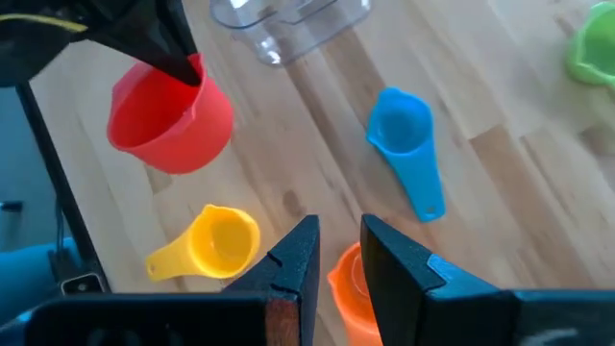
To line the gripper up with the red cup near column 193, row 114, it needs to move 8.7 centimetres left.
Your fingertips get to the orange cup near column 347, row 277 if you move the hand 2.1 centimetres right, 13.8 centimetres down and 14.5 centimetres forward.
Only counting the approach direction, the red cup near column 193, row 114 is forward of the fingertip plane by 10.2 centimetres.
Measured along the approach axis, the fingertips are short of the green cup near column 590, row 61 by 22.9 centimetres.
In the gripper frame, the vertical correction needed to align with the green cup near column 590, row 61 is 5.3 centimetres up.
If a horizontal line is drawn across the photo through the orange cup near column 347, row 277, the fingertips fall above it.
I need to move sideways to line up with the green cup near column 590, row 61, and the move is 26.2 centimetres right.
